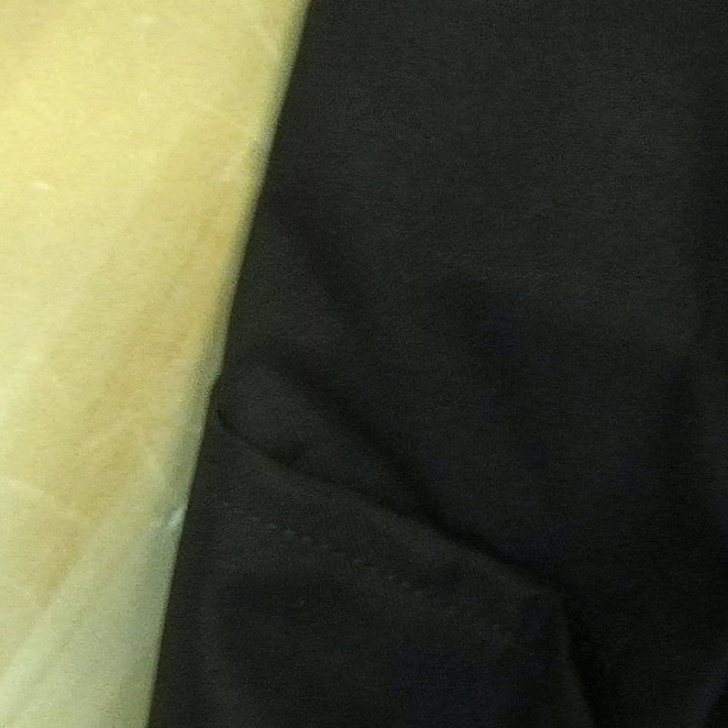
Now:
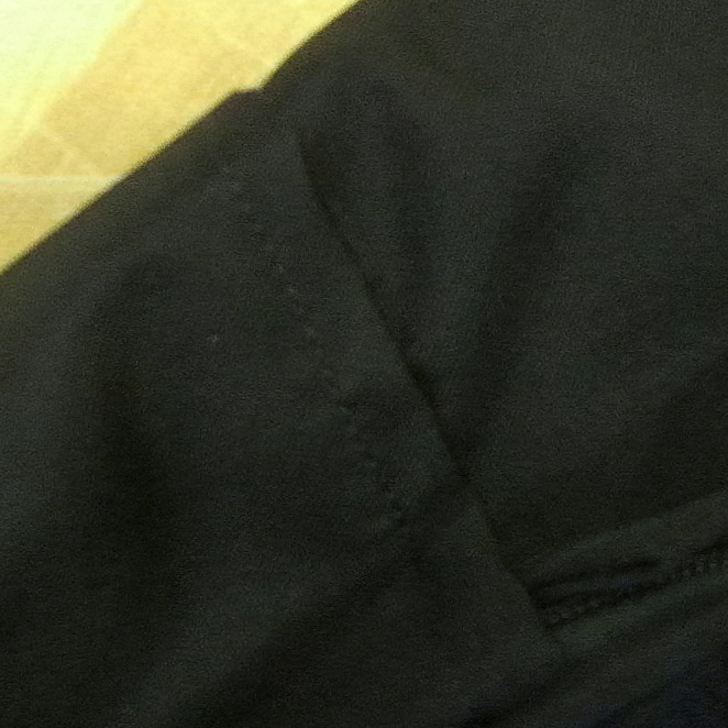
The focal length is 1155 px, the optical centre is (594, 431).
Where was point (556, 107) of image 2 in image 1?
out of view
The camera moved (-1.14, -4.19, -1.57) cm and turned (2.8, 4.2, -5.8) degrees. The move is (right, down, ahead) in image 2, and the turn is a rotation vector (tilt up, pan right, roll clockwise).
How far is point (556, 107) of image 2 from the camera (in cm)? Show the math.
Same point in image 1: out of view, so can't triangulate
Depth ≈ 18.7 cm
